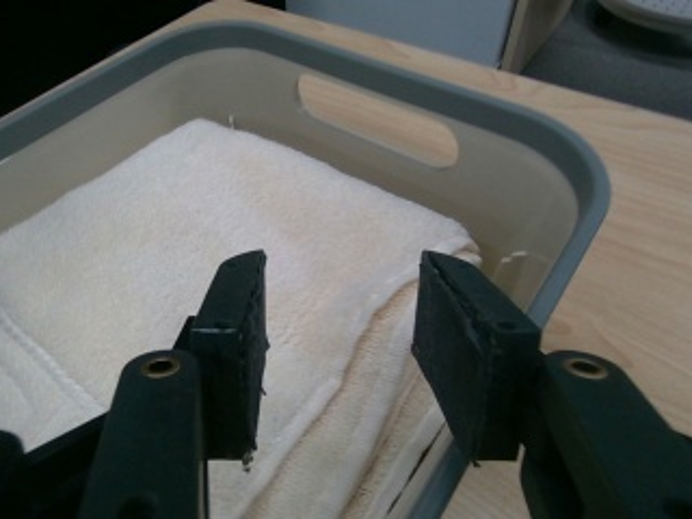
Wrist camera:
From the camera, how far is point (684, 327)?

0.214 m.

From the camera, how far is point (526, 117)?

0.163 m.

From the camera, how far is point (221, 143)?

0.200 m.

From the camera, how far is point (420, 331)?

0.101 m.

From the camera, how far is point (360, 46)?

0.375 m.

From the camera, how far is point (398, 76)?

0.182 m.

